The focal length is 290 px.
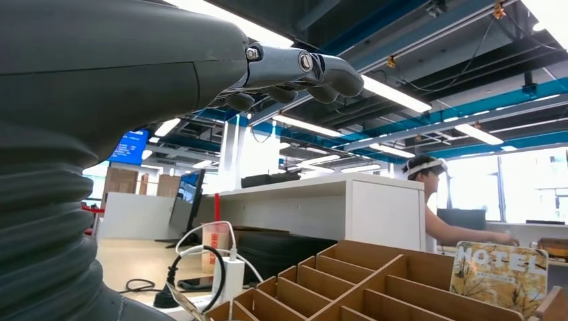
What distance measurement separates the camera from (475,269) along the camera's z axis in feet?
0.604

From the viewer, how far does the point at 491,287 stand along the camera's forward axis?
0.174 m

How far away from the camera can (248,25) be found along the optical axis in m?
2.481

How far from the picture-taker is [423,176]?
1.808 metres

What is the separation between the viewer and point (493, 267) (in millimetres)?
176
